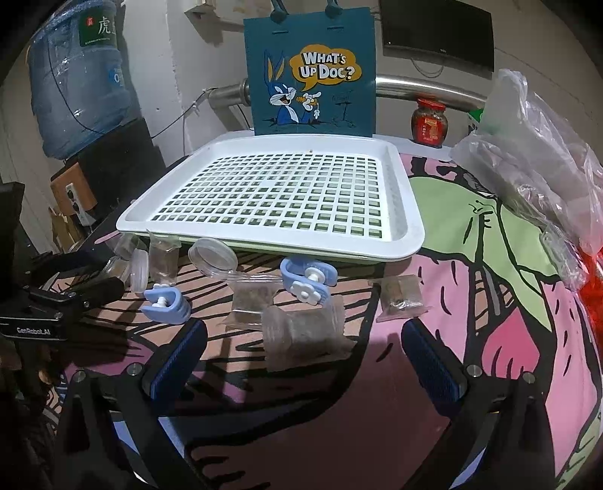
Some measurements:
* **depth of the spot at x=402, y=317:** 14.4 cm
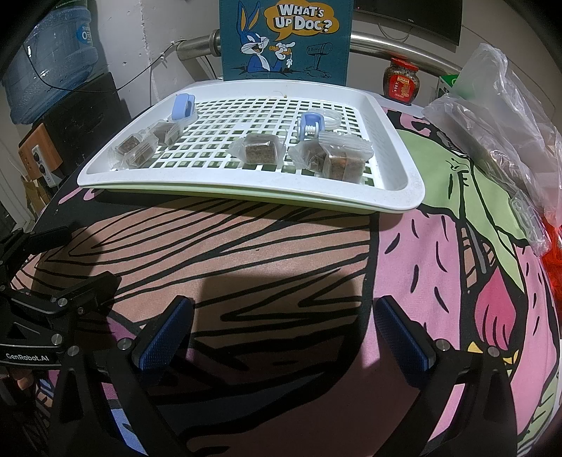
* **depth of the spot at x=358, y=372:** 9.0 cm
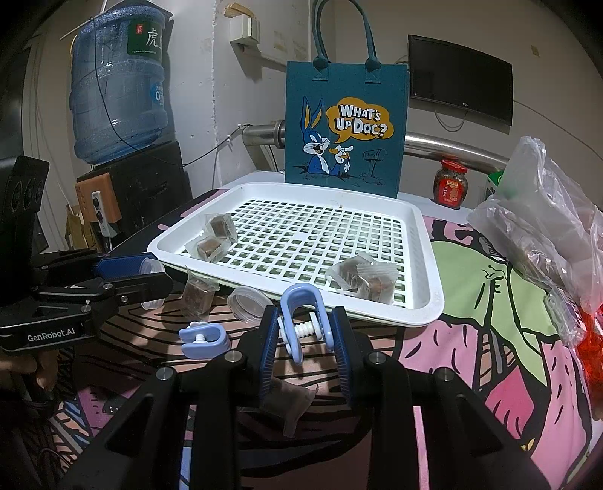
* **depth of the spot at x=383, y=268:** 18.9 cm
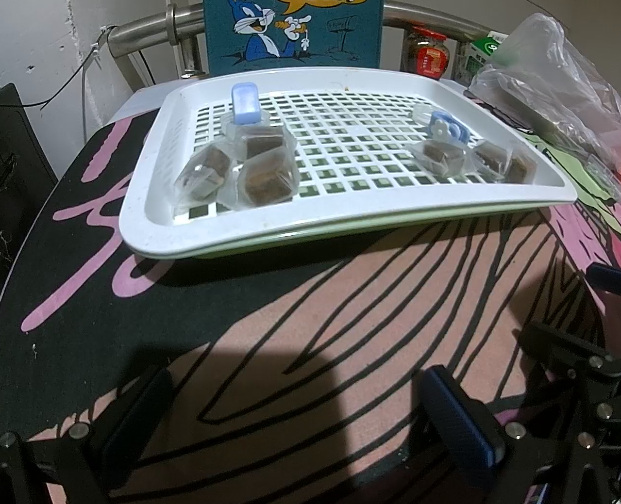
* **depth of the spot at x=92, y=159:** 23.3 cm
